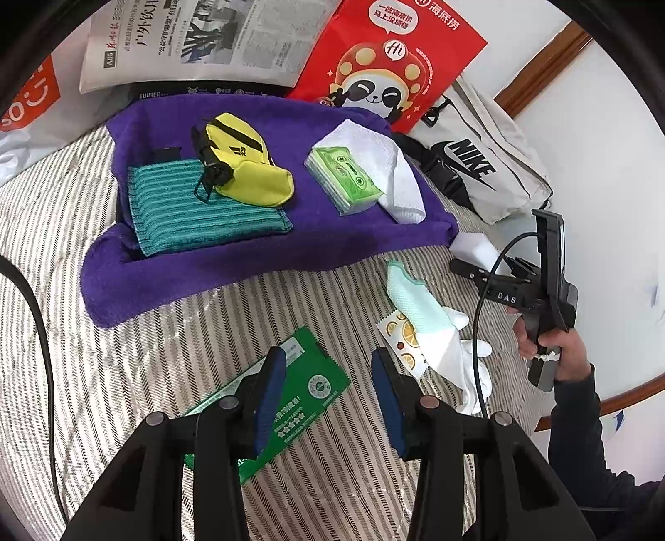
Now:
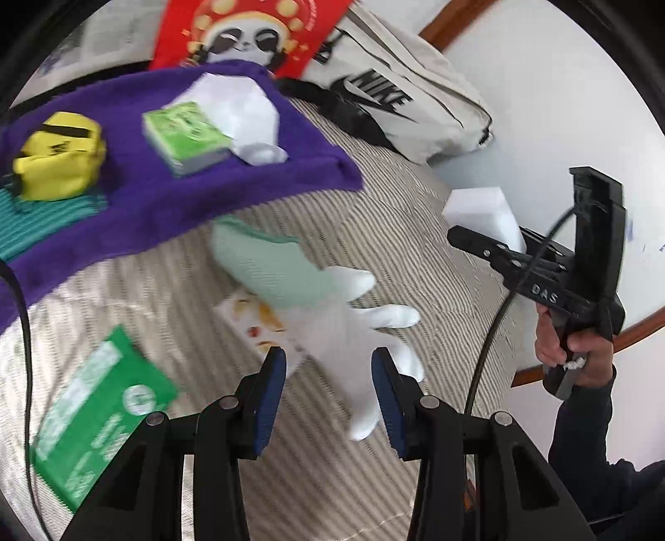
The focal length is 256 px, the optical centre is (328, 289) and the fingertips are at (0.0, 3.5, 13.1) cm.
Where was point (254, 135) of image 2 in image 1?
[407, 198]
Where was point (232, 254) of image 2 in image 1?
[396, 288]
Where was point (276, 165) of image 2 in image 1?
[416, 225]
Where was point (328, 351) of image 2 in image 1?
[441, 365]
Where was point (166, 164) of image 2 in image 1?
[332, 200]
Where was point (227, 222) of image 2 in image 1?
[395, 265]
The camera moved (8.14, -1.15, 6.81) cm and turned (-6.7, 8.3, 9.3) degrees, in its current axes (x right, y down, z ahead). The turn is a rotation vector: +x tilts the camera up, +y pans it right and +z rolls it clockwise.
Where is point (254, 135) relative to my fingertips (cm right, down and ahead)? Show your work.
Same point in image 1: (407, 198)
Lens distortion: too large to triangulate
Depth ≈ 16.3 cm
Right of the camera ≈ -5.6 cm
Down from the camera ≈ -11.7 cm
Offset = (right, down, depth) − fingertips = (-5.6, -11.7, 16.3) − (0.0, 3.5, 13.1) = (-5.6, -15.2, 3.2) cm
Would the fingertips close on that exact spot? no
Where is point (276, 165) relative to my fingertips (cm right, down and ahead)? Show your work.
Same point in image 1: (416, 225)
Lens distortion: too large to triangulate
Depth ≈ 16.9 cm
Right of the camera ≈ -3.9 cm
Down from the camera ≈ -9.0 cm
Offset = (right, down, depth) − fingertips = (-3.9, -9.0, 16.9) − (0.0, 3.5, 13.1) = (-3.9, -12.5, 3.8) cm
Would the fingertips close on that exact spot? no
